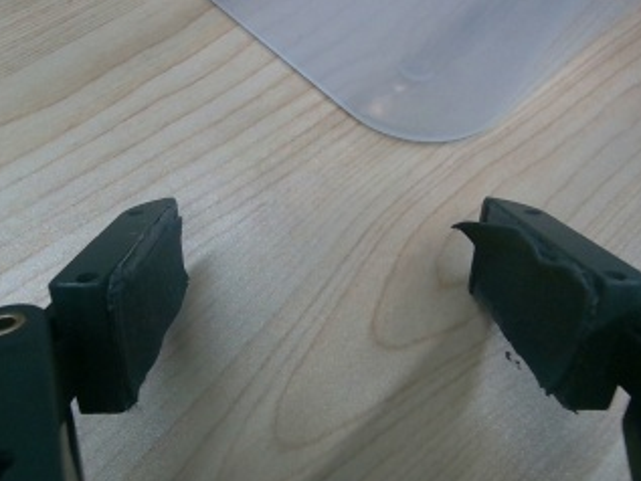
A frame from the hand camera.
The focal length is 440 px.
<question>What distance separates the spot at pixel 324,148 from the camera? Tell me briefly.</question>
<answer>About 12.2 centimetres.</answer>
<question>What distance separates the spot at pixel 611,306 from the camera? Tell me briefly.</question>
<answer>About 6.5 centimetres.</answer>
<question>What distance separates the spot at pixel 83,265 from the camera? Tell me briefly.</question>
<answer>About 6.7 centimetres.</answer>
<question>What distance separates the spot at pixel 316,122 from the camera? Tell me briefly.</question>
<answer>About 12.6 centimetres.</answer>
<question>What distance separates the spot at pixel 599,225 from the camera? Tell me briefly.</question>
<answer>About 11.6 centimetres.</answer>
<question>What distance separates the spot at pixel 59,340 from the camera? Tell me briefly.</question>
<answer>About 6.5 centimetres.</answer>
